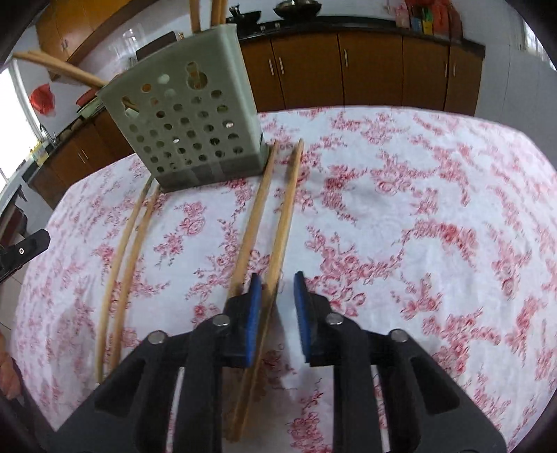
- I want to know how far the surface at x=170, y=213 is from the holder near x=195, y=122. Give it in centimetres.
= 9.4
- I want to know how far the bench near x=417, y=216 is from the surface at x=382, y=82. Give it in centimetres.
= 135.2
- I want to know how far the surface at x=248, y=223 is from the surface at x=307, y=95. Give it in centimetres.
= 128.2
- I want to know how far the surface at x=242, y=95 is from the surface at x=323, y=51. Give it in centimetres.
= 120.3
